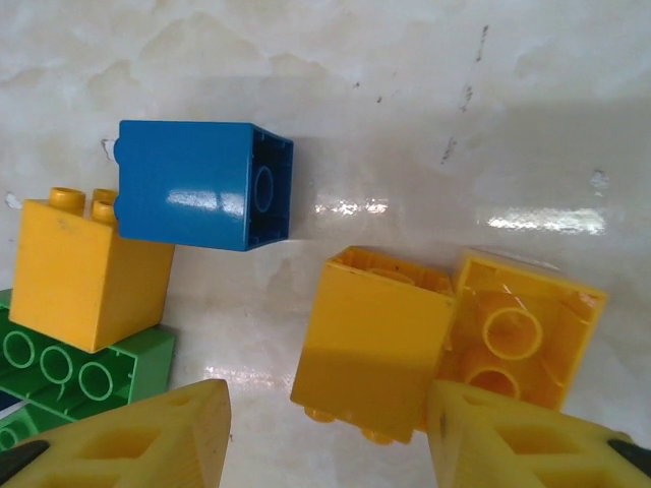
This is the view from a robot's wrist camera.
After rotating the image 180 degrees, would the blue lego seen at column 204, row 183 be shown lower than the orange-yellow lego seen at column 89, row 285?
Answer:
yes
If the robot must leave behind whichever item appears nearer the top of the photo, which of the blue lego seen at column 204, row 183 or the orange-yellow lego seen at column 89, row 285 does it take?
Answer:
the orange-yellow lego
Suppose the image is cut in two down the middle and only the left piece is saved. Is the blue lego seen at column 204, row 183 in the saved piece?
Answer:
yes
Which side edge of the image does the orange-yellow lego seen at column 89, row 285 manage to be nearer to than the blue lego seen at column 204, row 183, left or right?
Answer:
left
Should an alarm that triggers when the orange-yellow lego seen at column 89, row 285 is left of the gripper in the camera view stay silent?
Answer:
no
